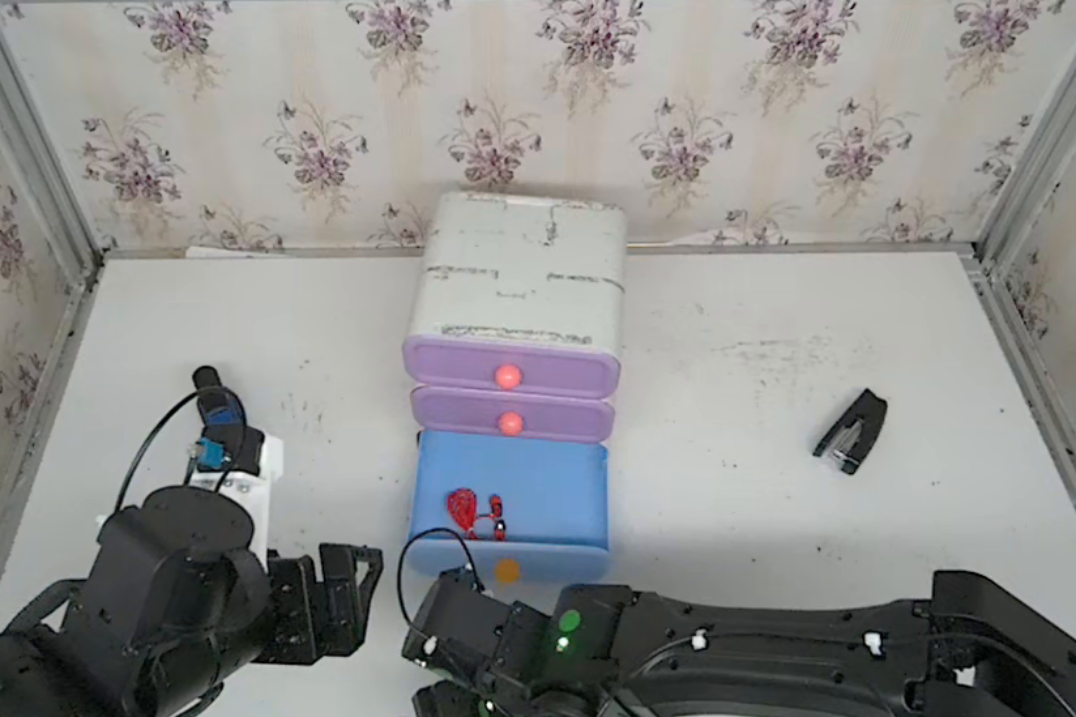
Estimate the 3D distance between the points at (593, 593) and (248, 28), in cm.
74.2
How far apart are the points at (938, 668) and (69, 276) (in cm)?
112.9
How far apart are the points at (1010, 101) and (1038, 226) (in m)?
0.189
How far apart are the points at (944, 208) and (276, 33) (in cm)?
86.2
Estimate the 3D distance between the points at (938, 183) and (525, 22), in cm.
56.7
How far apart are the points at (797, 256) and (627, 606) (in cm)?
78.1
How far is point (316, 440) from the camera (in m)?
1.056
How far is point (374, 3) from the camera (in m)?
1.018
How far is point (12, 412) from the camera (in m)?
1.104
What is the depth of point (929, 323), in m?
1.187
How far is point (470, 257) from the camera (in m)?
0.919
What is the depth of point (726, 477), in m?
1.025
